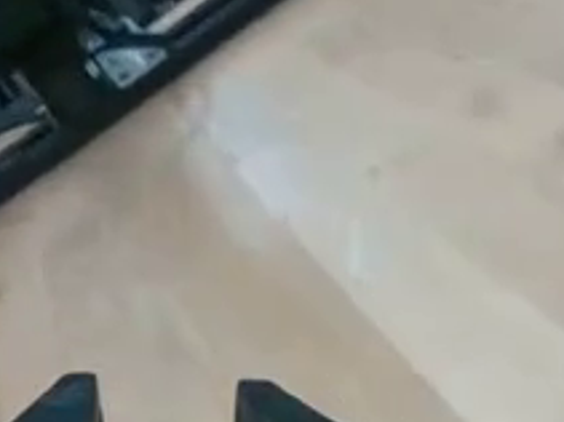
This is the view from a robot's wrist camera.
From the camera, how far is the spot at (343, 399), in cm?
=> 34.6 cm.
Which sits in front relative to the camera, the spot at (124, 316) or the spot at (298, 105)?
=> The spot at (124, 316).
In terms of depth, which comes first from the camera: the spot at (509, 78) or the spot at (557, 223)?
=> The spot at (557, 223).
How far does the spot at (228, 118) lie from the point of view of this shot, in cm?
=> 61.4 cm.
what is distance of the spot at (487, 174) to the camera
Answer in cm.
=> 41.6 cm.
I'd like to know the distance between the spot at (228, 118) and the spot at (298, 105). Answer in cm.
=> 6.4 cm.
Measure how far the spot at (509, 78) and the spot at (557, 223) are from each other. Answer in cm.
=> 12.4 cm.
